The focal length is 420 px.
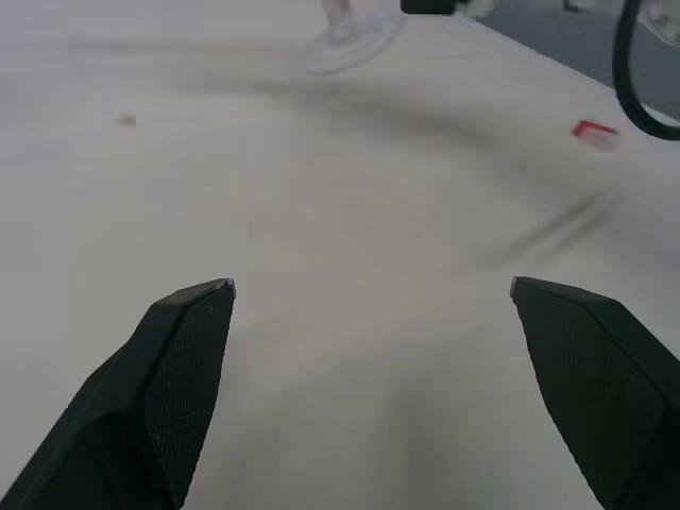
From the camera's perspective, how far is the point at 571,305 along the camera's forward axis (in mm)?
79

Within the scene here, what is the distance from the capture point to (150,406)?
0.060m

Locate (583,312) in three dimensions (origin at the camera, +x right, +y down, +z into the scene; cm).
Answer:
(4.4, 1.0, 7.5)

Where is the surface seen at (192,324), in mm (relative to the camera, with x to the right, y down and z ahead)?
(-26, 12, 76)

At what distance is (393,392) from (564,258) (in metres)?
0.158

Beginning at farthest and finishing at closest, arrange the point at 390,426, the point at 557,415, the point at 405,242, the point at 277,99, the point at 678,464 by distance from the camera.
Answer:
the point at 277,99 → the point at 405,242 → the point at 390,426 → the point at 557,415 → the point at 678,464

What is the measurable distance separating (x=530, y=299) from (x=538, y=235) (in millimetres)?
174

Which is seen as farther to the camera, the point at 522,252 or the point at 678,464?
the point at 522,252

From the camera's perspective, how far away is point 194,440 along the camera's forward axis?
2.95 inches

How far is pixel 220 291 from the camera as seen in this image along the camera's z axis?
0.309ft

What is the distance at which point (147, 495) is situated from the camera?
0.207 feet

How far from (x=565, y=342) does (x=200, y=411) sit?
71 millimetres

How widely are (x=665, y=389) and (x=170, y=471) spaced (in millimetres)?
74

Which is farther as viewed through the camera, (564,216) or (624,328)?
(564,216)

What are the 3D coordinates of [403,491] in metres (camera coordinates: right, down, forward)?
(0.018, 0.066, 0.117)

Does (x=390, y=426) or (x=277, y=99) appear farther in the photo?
(x=277, y=99)

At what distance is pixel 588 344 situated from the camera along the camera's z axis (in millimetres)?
73

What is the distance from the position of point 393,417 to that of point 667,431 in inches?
3.34

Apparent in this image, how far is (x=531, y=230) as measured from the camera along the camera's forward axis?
254 millimetres

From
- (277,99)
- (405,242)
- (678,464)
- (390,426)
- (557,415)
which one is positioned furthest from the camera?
(277,99)

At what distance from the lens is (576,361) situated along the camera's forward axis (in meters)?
0.076

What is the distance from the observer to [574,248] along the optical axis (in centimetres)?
25.1
